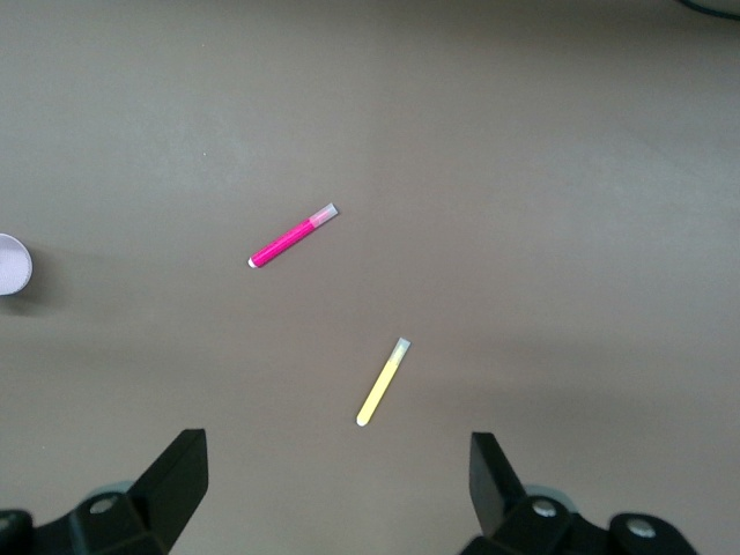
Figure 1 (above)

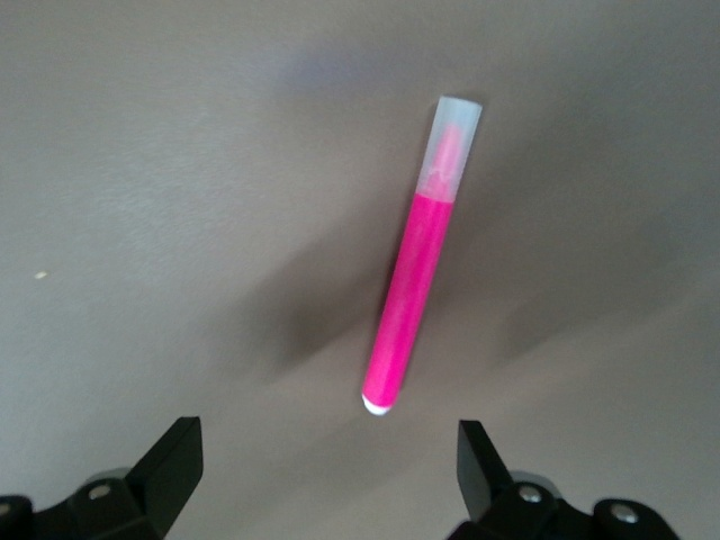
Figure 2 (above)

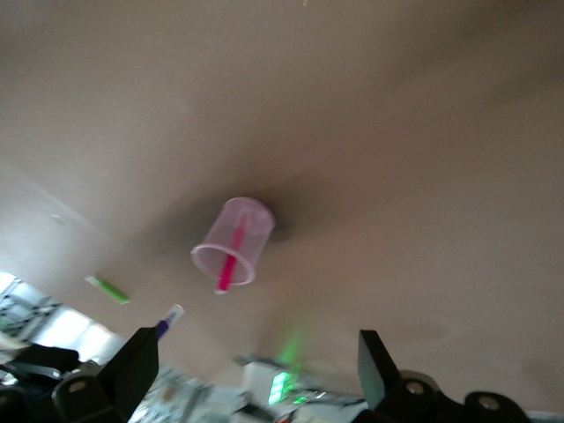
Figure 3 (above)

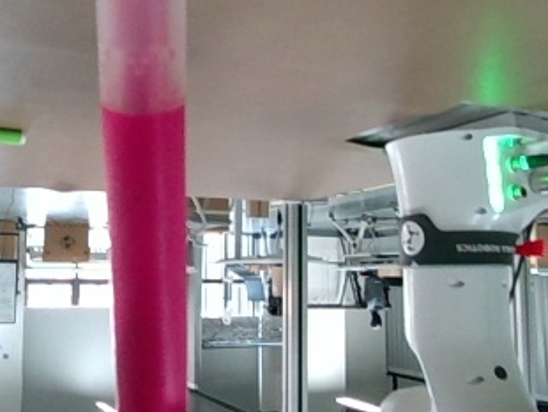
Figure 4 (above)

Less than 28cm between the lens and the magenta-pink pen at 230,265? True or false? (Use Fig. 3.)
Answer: false
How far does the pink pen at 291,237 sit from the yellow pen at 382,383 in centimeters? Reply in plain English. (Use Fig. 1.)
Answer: Estimated: 22.8cm.
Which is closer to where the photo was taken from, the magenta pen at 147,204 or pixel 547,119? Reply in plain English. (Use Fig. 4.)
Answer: The magenta pen at 147,204 is closest.
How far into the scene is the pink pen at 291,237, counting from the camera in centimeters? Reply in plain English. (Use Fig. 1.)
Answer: Roughly 57.9cm from the viewpoint.
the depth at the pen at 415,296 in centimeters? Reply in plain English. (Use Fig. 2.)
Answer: That's 17.6cm.
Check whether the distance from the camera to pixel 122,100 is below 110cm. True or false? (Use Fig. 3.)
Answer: true
